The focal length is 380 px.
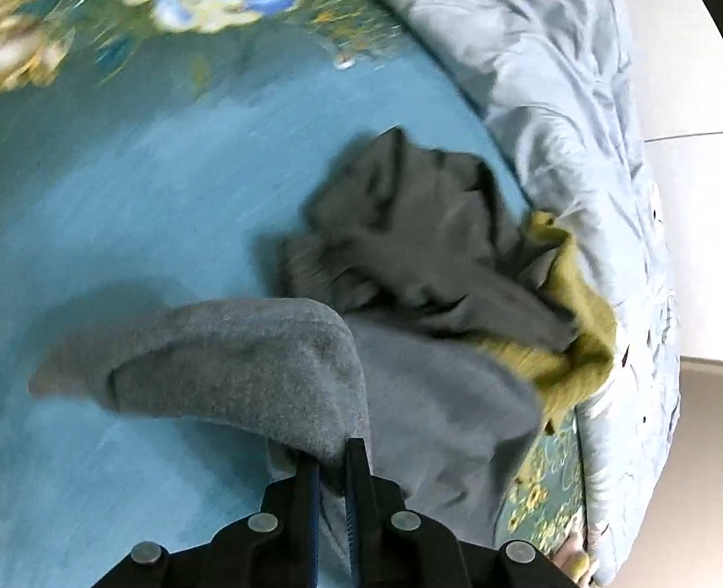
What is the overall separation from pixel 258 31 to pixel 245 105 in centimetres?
9.3

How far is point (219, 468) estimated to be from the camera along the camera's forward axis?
248 millimetres

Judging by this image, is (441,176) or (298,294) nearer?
(298,294)

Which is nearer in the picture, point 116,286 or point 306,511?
point 306,511

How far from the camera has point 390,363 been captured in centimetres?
24.5

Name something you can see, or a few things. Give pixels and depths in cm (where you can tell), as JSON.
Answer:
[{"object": "grey garment", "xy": [231, 361], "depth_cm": 12.0}, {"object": "teal floral bedspread", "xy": [97, 191], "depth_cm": 21.0}, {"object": "dark charcoal garment", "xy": [407, 240]}, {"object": "olive-yellow knit", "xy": [595, 333], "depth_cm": 30.7}, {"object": "pale blue quilt", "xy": [541, 57]}]

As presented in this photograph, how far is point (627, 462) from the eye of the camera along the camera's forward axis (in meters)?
0.69

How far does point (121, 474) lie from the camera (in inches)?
8.04

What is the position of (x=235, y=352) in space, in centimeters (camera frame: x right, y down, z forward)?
(-4.3, 2.0, 12.1)

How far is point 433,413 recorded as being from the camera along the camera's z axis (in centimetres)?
25.0

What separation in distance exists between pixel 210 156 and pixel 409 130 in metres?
0.22

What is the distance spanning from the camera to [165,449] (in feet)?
0.74

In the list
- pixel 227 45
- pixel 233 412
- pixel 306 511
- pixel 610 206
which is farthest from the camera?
pixel 610 206

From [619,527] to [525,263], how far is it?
3.112 ft

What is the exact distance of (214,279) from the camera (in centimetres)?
25.9

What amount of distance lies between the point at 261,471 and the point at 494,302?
0.744 feet

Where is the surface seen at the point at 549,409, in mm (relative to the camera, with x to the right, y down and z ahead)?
(167, 95, 287)

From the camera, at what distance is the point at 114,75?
0.21 metres
